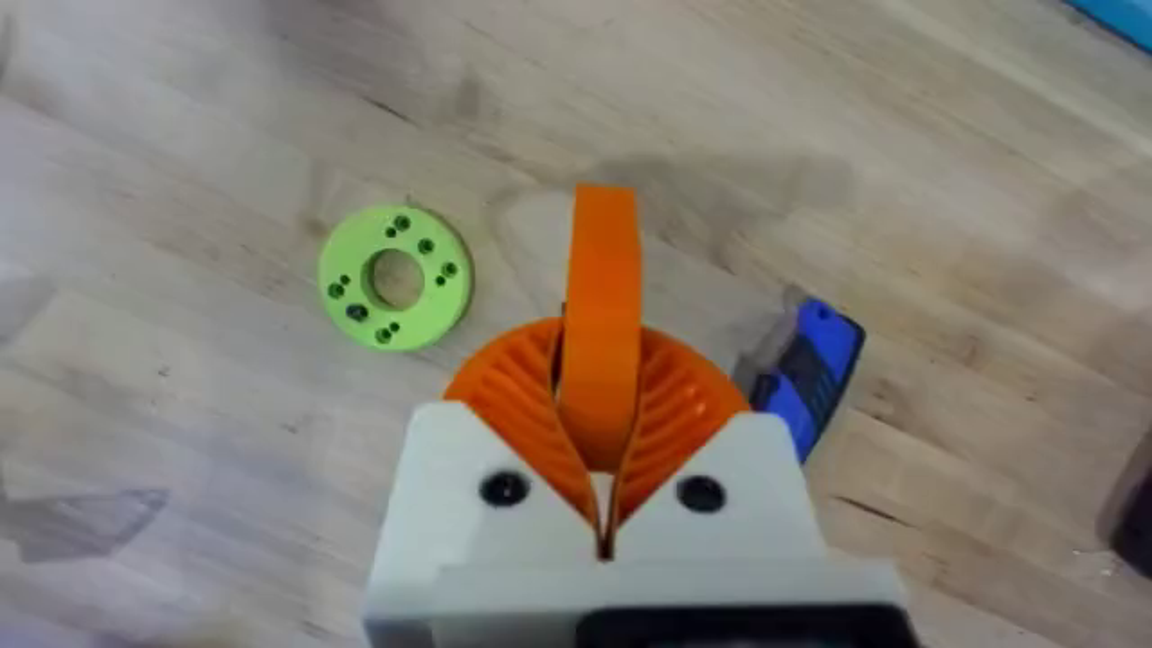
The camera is 419mm above the table.
